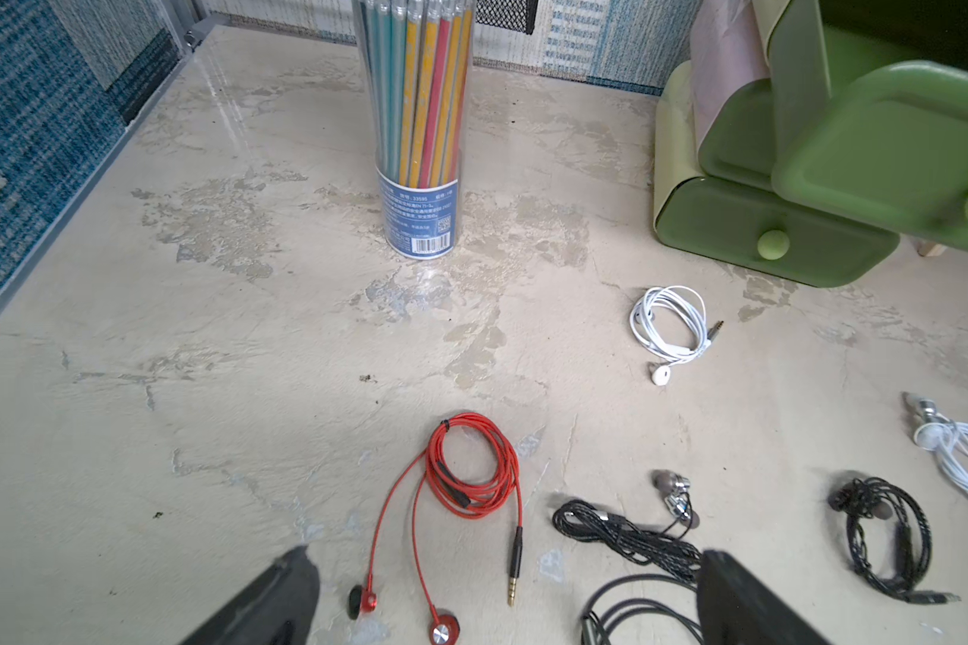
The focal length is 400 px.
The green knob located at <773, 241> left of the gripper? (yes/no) no
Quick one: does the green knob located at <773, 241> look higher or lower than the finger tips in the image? The green knob located at <773, 241> is higher in the image.
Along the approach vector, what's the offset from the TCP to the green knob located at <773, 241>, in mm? Measured along the approach axis, the fingertips are short of the green knob located at <773, 241> by 287 millimetres.
